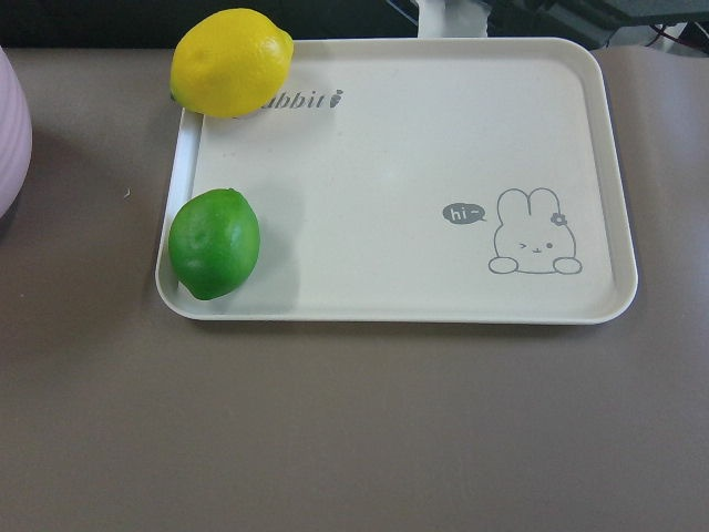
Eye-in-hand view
The distance from the camera to the spot at <588, 203> is 352 mm.
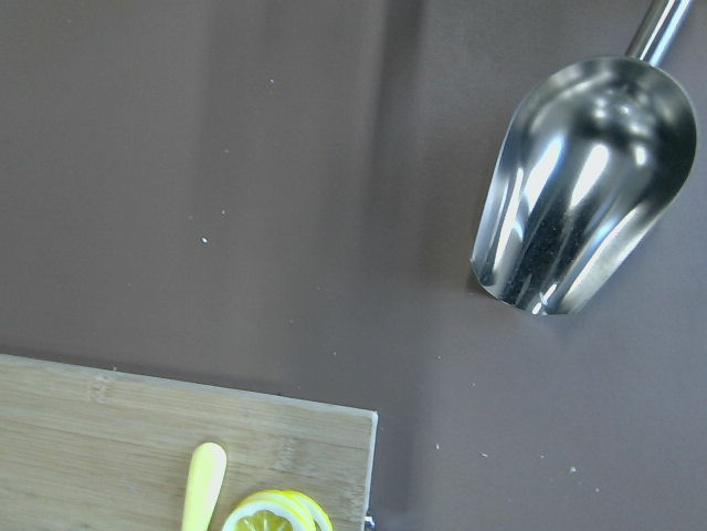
The distance from the camera to the spot at <164, 474> is 330 mm.
